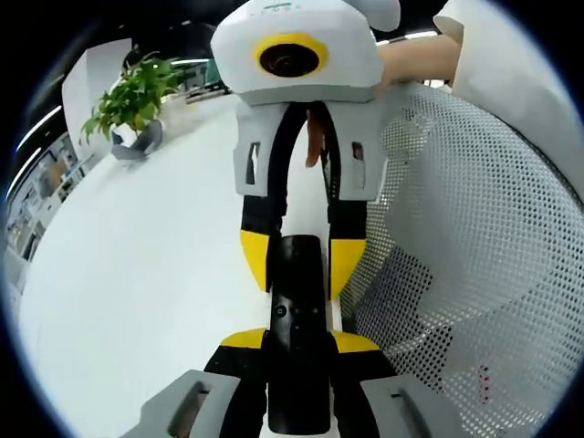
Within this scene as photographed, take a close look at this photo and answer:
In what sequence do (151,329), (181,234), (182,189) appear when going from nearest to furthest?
(151,329)
(181,234)
(182,189)

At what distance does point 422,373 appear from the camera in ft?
0.317

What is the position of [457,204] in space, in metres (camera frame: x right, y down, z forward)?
(0.116, -0.023, 0.110)

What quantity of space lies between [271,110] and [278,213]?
0.062 m

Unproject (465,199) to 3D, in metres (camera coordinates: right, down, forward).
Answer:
(0.120, -0.027, 0.103)

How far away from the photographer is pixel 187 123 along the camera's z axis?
44.7 centimetres

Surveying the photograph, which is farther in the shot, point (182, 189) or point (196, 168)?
point (196, 168)

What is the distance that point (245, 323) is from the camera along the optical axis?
129 mm

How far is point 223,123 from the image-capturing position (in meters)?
0.467

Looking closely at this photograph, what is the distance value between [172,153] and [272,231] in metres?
0.420

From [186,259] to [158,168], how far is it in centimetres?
29.2

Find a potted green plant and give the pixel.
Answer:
(137, 96)

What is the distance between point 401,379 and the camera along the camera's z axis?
0.048 meters

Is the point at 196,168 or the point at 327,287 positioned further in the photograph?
the point at 196,168

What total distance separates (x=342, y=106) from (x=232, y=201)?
17.5 centimetres

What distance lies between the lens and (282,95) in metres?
0.078

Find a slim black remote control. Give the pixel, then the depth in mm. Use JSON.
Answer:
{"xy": [297, 301], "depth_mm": 119}

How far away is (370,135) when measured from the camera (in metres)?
0.089

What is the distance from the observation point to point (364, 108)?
0.082 m

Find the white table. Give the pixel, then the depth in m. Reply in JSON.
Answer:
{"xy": [146, 274], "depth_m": 0.151}
